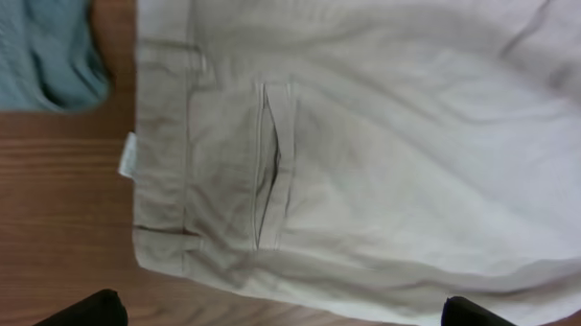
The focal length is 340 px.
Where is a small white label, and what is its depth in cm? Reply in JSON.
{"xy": [128, 162], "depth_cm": 26.9}
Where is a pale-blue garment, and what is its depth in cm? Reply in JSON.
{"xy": [25, 66], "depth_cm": 20.1}
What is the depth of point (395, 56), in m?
0.251
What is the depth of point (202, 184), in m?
0.279
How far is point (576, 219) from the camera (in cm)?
31.1
